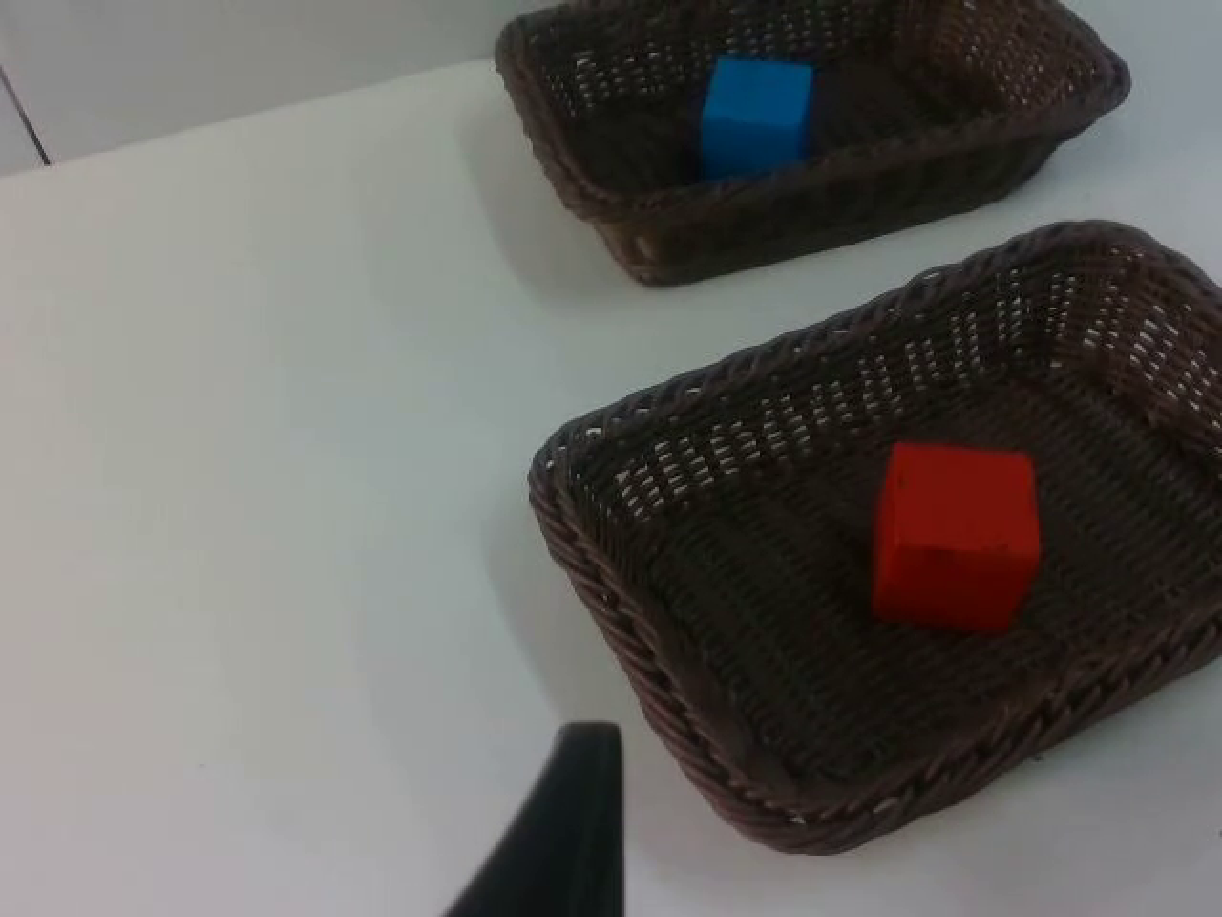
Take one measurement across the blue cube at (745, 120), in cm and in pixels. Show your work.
True size ≈ 5.2 cm
Endpoints: (701, 117), (808, 125)
Size in pixels = √((808 − 701)² + (125 − 117)²) = 107 px
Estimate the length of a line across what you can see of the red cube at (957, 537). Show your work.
True size ≈ 6.9 cm
Endpoints: (949, 628), (965, 447)
Size in pixels = √((965 − 949)² + (628 − 447)²) = 182 px
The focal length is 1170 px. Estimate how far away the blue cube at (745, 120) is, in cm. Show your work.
Depth = focal length × true size ÷ size in pixels = 1170 × 5.2 ÷ 107 = 56.9 cm
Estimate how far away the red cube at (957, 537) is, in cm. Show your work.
Depth = focal length × true size ÷ size in pixels = 1170 × 6.9 ÷ 182 = 44.4 cm
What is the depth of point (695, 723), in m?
0.376
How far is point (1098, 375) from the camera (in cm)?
52.6
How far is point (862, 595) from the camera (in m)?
0.463
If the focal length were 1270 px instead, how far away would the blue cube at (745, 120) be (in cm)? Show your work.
Depth = focal length × true size ÷ size in pixels = 1270 × 5.2 ÷ 107 = 61.7 cm
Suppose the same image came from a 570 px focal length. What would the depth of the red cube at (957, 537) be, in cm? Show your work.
Depth = focal length × true size ÷ size in pixels = 570 × 6.9 ÷ 182 = 21.6 cm
